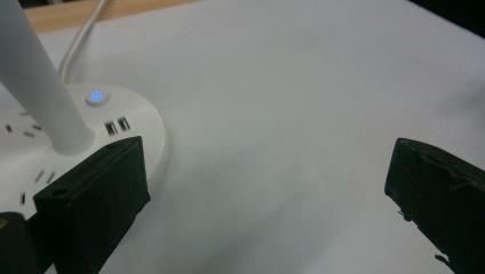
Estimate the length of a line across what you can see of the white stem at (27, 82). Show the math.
Real size: about 2.2 cm
Opposite edges: (10, 92), (54, 68)
Size in pixels = sqrt((54 - 10)^2 + (92 - 68)^2) = 50 px
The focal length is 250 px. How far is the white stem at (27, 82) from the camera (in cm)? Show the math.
Depth = focal length * real size / size in pixels = 250 * 2.2 / 50 = 11.0 cm
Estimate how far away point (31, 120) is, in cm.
16.6
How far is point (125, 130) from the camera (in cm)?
17.2
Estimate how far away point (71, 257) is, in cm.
5.9
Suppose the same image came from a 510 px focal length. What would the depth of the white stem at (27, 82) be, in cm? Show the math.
Depth = focal length * real size / size in pixels = 510 * 2.2 / 50 = 22.4 cm
